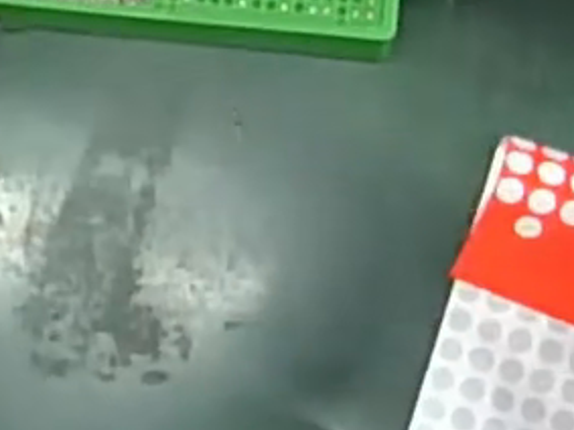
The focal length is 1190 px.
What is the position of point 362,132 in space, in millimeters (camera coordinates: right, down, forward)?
(25, -28, 412)

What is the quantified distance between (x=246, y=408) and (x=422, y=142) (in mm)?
107

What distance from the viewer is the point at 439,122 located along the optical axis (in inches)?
16.29

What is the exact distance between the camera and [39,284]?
1.324ft

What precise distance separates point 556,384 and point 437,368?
0.038 metres

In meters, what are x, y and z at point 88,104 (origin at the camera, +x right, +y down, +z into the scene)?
(-0.069, -0.039, 0.411)

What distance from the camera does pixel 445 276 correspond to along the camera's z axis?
0.408m

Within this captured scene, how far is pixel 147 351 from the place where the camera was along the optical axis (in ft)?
1.322

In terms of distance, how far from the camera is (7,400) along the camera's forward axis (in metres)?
0.400

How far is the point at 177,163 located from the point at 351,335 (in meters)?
0.082

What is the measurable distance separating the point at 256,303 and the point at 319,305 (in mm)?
21

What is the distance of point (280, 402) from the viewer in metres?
0.403

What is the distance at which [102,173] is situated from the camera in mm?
410

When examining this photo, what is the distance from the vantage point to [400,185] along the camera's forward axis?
16.17 inches

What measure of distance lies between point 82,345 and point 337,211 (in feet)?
0.320

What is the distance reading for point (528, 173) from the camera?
383 millimetres

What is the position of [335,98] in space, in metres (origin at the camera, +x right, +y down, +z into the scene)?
(0.016, -0.040, 0.411)

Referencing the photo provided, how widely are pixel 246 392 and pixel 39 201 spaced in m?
0.096
